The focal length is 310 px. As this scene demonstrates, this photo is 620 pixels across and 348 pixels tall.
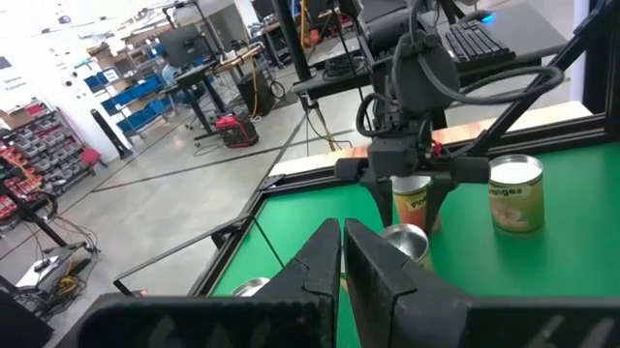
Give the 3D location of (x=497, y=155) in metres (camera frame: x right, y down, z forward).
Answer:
(0.361, -0.042, 0.610)

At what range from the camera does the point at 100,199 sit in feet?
13.62

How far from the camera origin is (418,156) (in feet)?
1.18

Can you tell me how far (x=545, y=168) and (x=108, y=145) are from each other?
233.07 inches

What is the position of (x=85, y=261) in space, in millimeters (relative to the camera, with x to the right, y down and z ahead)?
(-2020, 756, 2764)

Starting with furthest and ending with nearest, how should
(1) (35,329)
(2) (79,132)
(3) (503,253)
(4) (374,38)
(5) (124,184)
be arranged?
(2) (79,132), (5) (124,184), (1) (35,329), (3) (503,253), (4) (374,38)

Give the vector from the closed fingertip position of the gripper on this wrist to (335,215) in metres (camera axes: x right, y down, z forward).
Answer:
(0.037, 0.060, 0.537)

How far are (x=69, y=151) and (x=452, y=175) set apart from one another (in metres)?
5.86

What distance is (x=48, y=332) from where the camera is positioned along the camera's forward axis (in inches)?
82.20

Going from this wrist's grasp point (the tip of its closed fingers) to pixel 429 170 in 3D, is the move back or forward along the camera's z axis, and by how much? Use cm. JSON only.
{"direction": "forward", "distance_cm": 25.9}

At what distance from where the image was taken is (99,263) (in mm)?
2712

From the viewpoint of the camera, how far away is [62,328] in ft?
7.00

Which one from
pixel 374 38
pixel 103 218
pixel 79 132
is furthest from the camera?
pixel 79 132

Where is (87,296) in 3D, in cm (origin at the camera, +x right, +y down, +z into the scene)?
(-170.0, 90.5, 234.5)

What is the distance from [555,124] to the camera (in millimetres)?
601

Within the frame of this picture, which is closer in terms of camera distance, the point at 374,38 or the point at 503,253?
the point at 374,38

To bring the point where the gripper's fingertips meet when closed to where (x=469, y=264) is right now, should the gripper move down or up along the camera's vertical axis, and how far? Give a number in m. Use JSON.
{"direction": "down", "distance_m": 0.104}

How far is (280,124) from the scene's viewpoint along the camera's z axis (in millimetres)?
4000

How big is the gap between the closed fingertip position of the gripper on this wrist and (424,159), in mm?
287

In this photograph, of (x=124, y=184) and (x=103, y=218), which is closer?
(x=103, y=218)

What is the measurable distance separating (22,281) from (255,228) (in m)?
3.02

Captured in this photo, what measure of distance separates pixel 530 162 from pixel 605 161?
0.20m

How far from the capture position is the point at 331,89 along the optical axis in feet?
3.44

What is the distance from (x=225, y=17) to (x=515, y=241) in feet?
17.04

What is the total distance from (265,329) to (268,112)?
4.68 m

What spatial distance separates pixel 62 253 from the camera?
2789mm

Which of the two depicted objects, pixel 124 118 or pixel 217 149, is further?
pixel 124 118
